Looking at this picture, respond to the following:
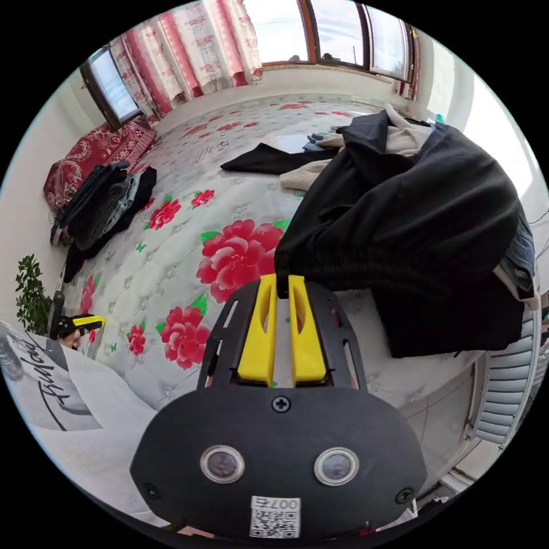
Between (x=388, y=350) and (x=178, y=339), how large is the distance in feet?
1.711

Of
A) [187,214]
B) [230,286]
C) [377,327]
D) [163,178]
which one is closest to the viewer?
[377,327]

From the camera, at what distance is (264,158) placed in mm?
580

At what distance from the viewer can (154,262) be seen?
480 mm

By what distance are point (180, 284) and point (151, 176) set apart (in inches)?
32.11

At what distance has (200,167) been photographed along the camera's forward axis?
26.46 inches

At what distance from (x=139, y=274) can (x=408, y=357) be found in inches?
34.14

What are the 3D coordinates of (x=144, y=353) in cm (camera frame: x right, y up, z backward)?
(-40.2, -22.6, -36.6)

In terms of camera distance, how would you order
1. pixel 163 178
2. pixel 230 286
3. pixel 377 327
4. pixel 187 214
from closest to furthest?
pixel 377 327 → pixel 230 286 → pixel 187 214 → pixel 163 178

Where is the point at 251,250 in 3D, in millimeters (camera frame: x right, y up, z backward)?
(-65, 79, -429)

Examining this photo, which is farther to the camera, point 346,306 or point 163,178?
point 163,178

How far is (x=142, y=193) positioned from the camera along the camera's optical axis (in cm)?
61.3

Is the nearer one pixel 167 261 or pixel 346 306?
pixel 346 306

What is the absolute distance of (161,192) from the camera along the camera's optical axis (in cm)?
65.8

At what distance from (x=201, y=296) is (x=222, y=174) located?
552 mm

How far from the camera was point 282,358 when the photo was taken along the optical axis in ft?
1.057

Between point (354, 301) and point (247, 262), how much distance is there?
0.933 feet

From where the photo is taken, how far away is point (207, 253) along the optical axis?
1.474 ft

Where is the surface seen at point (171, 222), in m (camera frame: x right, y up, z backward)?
(-0.413, 0.227, -0.539)

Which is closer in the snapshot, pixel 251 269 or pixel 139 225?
pixel 251 269

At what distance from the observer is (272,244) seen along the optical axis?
1.398ft

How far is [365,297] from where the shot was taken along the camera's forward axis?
1.120 feet

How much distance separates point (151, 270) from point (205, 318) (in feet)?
0.994
